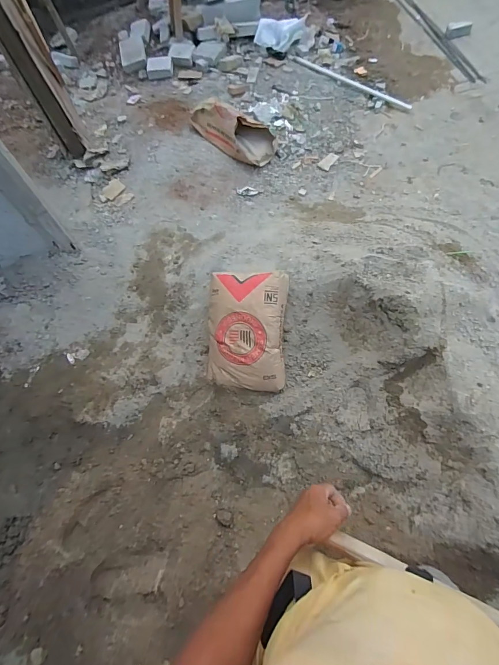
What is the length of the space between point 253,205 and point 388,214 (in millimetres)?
875

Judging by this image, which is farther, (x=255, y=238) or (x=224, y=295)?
(x=255, y=238)

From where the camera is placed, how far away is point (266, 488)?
5.319 ft

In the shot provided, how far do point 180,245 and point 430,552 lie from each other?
195.4 cm

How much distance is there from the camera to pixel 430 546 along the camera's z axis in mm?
1281

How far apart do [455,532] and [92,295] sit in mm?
2036

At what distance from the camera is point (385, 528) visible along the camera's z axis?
1396 millimetres

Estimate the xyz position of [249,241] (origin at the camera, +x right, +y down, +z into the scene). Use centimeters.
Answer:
(0.2, -54.8, 218.5)

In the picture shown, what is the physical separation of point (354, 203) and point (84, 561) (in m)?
2.469

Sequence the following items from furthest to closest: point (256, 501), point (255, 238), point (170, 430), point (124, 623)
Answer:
1. point (255, 238)
2. point (170, 430)
3. point (256, 501)
4. point (124, 623)

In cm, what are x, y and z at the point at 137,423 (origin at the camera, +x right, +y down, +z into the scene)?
(-57.3, 46.4, 186.2)

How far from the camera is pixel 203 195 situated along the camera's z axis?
98.64 inches

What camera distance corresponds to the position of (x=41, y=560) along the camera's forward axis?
63.15 inches

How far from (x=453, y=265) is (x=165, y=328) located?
4.956 ft

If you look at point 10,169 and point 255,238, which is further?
point 255,238

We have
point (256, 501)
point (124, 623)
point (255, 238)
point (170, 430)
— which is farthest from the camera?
point (255, 238)

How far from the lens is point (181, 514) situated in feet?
5.169

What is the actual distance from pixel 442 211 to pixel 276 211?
1056 millimetres

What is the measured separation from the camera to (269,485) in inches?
63.98

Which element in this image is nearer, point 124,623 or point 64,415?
point 124,623

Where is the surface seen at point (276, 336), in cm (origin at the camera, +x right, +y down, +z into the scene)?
(12.4, 1.7, 168.0)

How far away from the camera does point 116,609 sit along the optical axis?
4.443ft

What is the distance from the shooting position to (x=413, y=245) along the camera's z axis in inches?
68.73
